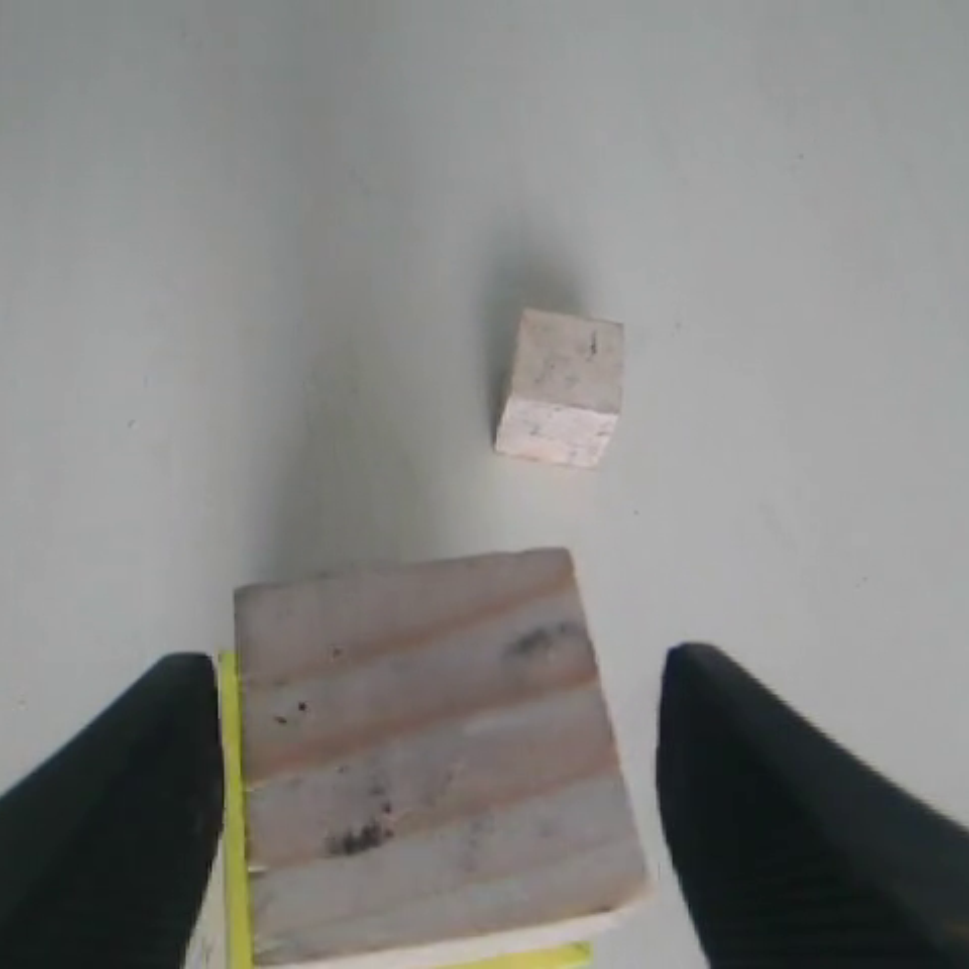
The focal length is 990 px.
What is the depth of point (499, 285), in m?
0.420
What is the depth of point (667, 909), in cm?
30.3
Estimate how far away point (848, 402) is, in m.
0.403
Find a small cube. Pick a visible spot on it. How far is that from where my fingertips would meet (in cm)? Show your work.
Where the fingertips would meet: pixel (442, 724), depth ≈ 12.0 cm
Small cube: pixel (560, 414), depth ≈ 34.9 cm
Ahead = object depth − fingertip depth = 34.9 − 12.0 = 22.9 cm
Right of the fingertips ≈ 4.4 cm
Down from the fingertips ≈ -4.4 cm
Straight-line distance = √(ahead² + right² + down²) = √(22.9² + 4.4² + (-4.4)²) = 23.7 cm
